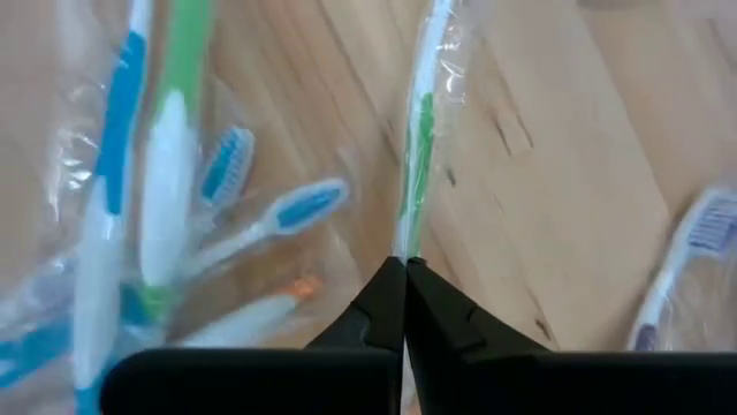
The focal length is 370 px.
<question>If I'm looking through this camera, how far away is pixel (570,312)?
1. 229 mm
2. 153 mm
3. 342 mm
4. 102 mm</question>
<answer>2. 153 mm</answer>
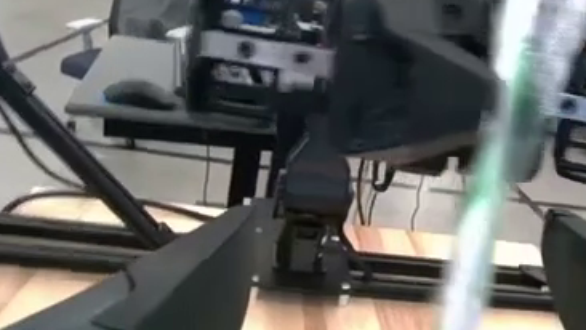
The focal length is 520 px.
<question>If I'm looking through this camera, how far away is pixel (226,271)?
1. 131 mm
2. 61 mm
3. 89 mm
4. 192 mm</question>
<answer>3. 89 mm</answer>
